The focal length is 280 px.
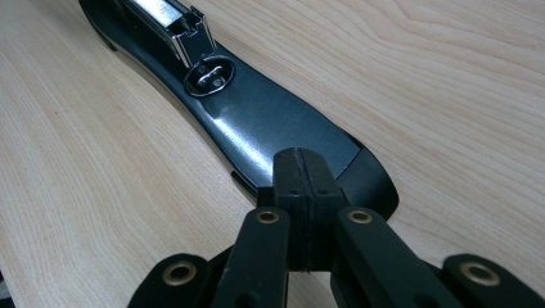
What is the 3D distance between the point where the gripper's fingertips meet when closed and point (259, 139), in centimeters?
2.7

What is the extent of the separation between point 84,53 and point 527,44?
0.900 feet

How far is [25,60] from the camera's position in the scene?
19.7 cm

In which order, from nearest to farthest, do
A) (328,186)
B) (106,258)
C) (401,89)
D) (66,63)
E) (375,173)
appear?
1. (328,186)
2. (375,173)
3. (106,258)
4. (401,89)
5. (66,63)

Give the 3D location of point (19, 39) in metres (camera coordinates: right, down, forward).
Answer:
(-0.189, -0.086, 0.209)

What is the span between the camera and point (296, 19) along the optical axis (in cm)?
18.4

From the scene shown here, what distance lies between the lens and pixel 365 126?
0.14m

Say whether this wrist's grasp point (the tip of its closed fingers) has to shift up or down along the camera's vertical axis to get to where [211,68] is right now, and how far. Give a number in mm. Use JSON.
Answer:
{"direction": "up", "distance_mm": 51}

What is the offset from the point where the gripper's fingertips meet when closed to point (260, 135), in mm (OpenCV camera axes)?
(-14, -15, 18)

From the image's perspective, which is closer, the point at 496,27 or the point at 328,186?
the point at 328,186

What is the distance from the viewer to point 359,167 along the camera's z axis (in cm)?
10.2

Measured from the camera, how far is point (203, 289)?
5.0cm

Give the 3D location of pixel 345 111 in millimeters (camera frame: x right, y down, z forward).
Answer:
(38, -22, 147)

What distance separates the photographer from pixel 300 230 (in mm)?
72

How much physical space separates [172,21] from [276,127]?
66 millimetres

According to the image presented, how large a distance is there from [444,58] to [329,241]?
13.9 cm

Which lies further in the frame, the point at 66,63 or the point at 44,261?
the point at 66,63

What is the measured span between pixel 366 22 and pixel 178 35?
118mm

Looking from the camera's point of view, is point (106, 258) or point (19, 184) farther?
point (19, 184)

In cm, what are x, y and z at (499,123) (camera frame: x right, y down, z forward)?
(10.9, -1.4, 13.3)

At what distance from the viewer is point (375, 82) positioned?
0.15 m

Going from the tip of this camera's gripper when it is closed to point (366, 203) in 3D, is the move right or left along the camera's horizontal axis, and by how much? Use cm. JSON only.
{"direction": "right", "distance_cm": 2.5}

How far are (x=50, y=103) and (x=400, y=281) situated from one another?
0.697 feet

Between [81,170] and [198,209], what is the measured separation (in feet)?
0.24

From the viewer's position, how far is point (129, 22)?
171mm

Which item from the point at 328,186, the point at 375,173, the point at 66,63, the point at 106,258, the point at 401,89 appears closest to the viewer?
the point at 328,186

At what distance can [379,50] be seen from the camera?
6.41 inches
